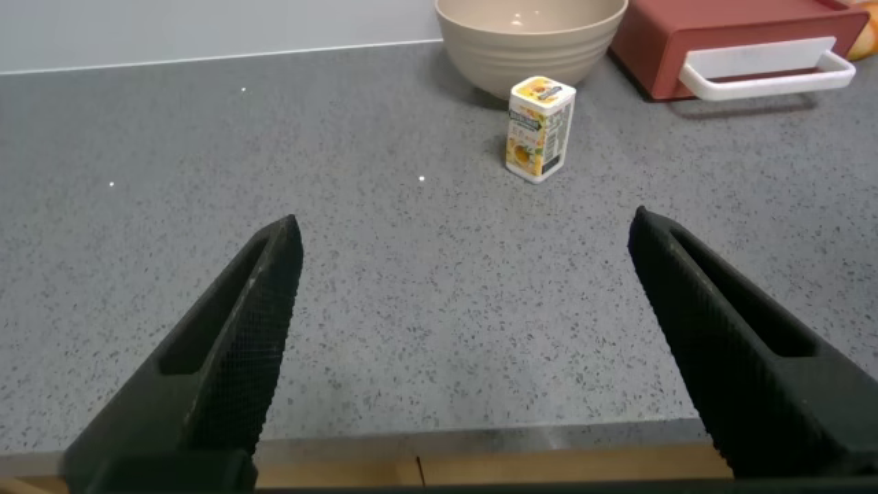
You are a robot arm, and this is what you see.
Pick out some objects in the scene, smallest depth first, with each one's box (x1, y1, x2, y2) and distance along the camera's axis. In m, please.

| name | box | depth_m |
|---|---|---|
| small juice carton | [505, 77, 576, 184] | 0.350 |
| beige bowl | [435, 0, 628, 99] | 0.416 |
| red box with white handle | [610, 0, 868, 100] | 0.442 |

